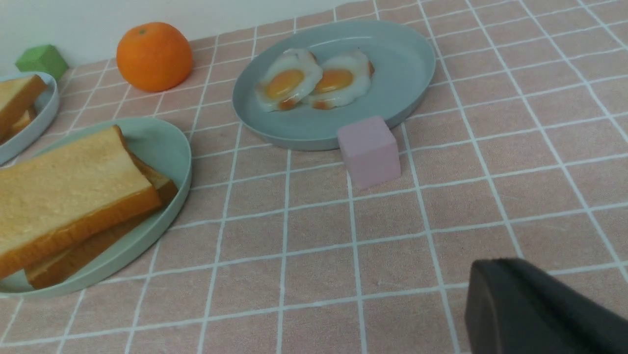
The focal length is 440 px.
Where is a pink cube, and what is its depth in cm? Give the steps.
Position in the image: (369, 149)
Edges: (360, 121), (380, 183)
Span in the image = sqrt((380 - 360)**2 + (183 - 121)**2) = 65 px
Physical span ~ 4.7 cm
Depth = focal length * physical span / span in the image = 440 * 4.7 / 65 = 31.8 cm
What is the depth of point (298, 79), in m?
0.414
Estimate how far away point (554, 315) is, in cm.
8.6
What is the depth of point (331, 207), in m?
0.316
